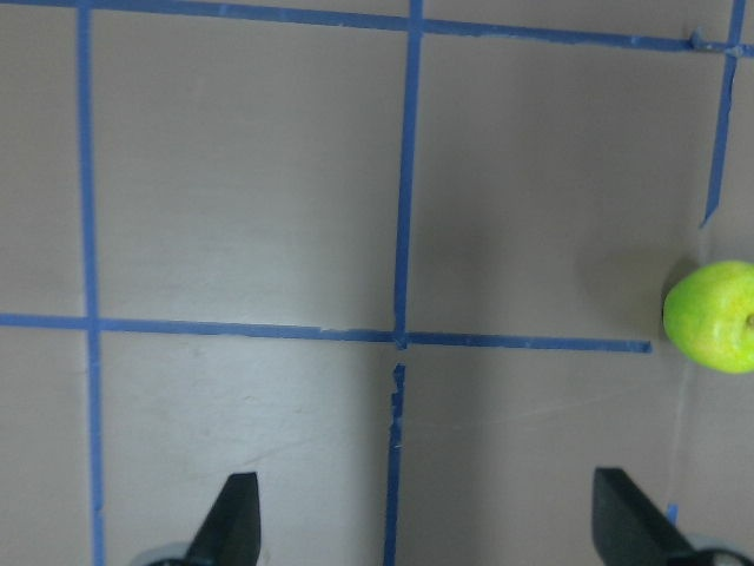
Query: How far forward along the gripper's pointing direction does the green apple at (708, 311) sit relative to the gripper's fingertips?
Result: Around 23.1 cm.
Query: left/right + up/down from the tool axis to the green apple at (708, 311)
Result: Right by 21.8 cm and up by 1.3 cm.
